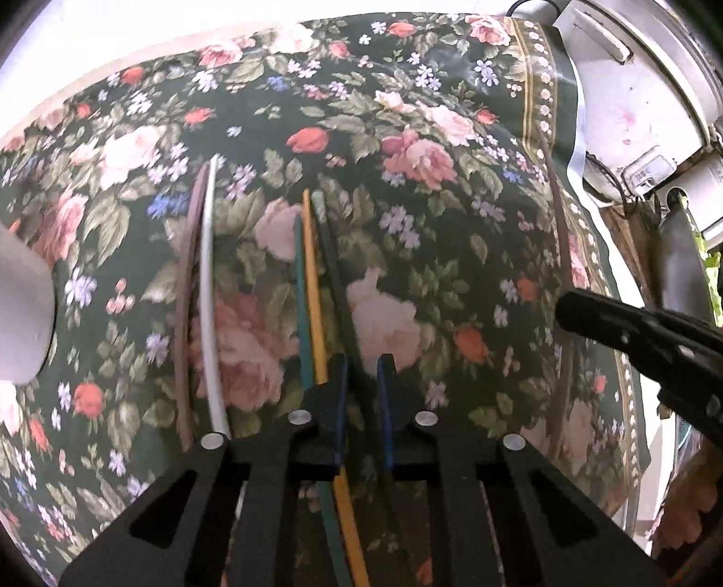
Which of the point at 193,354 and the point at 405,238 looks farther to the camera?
the point at 405,238

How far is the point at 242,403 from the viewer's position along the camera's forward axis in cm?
11.2

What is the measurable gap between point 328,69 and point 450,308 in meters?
0.231

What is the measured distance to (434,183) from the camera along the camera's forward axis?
17.5 cm

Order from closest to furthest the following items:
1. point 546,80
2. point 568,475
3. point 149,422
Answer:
point 149,422
point 568,475
point 546,80

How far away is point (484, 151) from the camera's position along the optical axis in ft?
0.694

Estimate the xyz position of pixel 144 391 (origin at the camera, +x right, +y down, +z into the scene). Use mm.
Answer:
(-102, 46, 100)

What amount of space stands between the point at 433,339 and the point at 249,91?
22.1 centimetres

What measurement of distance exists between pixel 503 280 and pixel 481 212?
0.165 feet

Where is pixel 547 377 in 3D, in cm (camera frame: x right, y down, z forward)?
(11.9, 5.3, 14.8)

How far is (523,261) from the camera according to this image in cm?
17.1

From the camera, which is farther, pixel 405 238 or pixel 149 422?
pixel 405 238

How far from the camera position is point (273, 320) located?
0.418 ft

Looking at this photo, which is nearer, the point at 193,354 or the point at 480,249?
the point at 193,354

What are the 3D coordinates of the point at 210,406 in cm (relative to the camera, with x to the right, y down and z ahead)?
(-6.7, 5.0, 10.6)

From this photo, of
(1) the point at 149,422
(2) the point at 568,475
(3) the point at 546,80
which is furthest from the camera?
(3) the point at 546,80

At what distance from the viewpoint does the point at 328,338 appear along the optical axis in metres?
0.131

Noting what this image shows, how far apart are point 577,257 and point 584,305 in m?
0.155

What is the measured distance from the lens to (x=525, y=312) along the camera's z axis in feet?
0.510

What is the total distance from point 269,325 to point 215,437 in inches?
2.53

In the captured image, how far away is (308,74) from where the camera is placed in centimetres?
19.1

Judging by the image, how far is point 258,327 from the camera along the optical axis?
0.409 feet

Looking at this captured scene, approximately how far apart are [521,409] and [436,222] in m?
0.122
